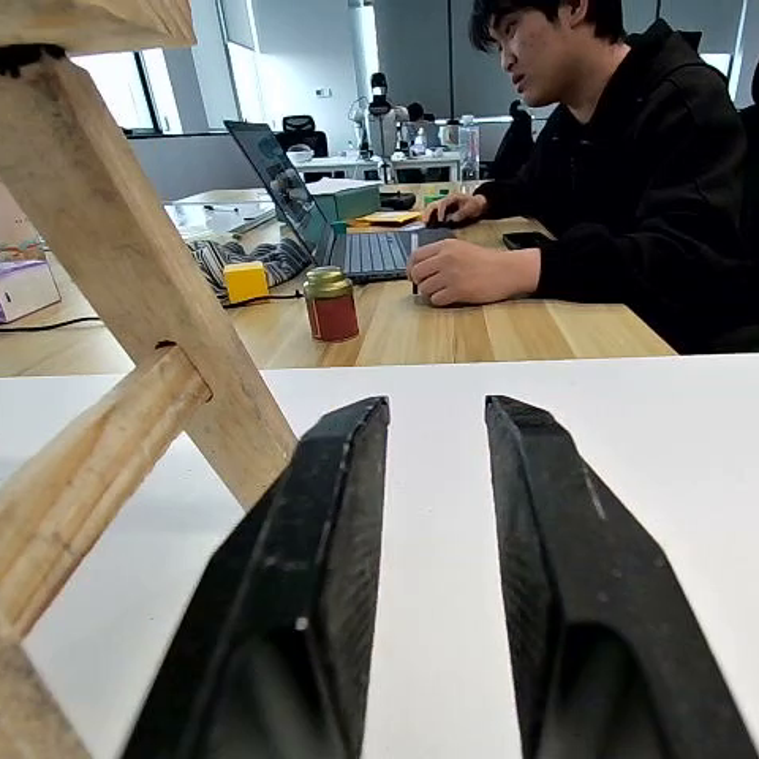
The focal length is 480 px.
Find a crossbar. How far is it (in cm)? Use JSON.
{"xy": [87, 473], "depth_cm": 11.9}
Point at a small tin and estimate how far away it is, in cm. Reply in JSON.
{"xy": [332, 304], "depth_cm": 51.1}
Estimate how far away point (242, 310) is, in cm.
64.3
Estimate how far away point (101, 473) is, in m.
0.121
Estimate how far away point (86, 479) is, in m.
0.118
